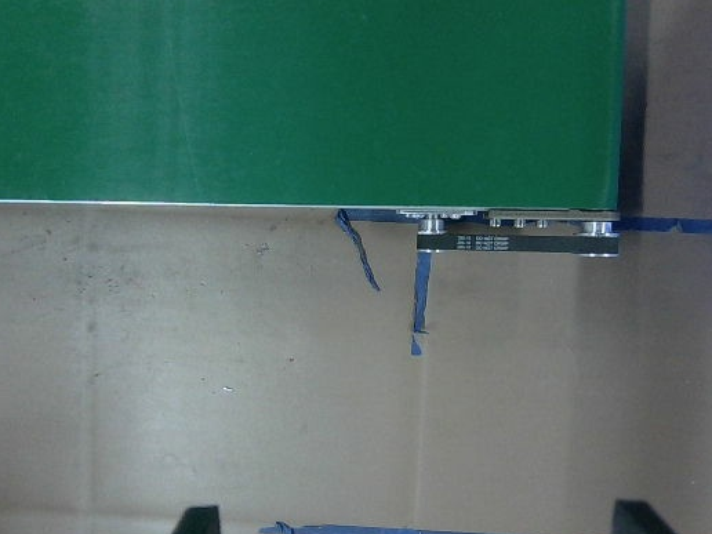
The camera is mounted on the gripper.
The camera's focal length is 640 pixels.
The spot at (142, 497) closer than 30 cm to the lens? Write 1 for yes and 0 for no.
0
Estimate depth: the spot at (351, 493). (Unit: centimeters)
Depth: 47.8 cm.
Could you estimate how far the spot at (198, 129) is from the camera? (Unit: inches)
Looks like 15.7 in.
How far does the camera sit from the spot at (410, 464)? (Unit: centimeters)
Around 47.4 cm.
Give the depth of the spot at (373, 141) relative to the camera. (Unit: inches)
I'd estimate 15.5 in.
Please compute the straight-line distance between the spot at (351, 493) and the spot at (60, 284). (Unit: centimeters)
Just about 26.8 cm.
